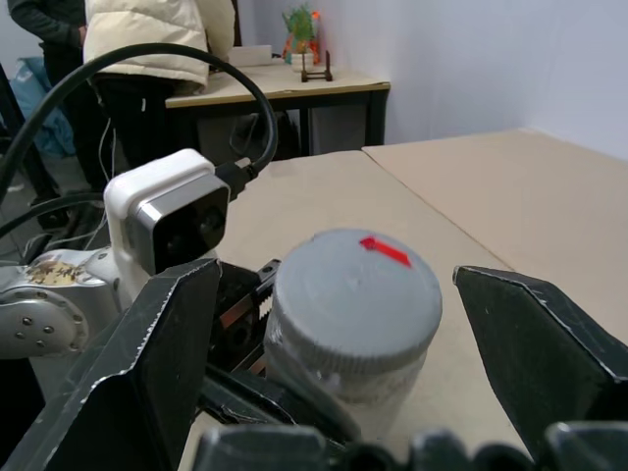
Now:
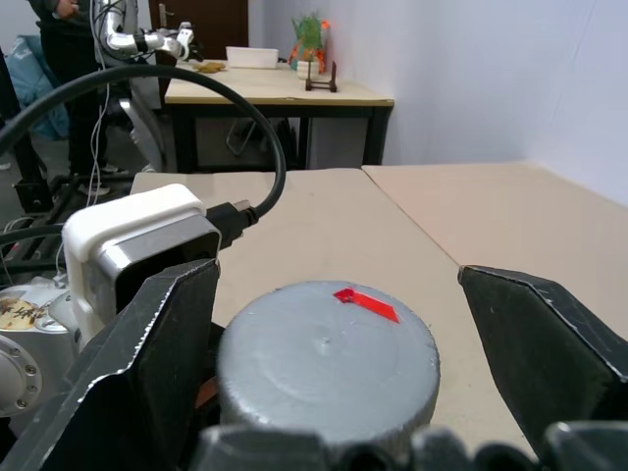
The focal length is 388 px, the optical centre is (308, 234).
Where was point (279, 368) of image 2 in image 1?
moved
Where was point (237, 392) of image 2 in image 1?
moved
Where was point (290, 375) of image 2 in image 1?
moved
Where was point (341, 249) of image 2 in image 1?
[347, 223]
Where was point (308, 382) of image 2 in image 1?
moved
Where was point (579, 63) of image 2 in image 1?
[568, 23]
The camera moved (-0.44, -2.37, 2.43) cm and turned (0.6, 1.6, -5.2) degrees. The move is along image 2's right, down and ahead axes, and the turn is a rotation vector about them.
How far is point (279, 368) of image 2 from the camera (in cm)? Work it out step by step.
Same point in image 1: it moved, so can't triangulate
Depth by eye ≈ 7.2 cm
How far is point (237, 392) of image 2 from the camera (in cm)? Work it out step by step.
Same point in image 1: it moved, so can't triangulate
Depth by eye ≈ 6.8 cm
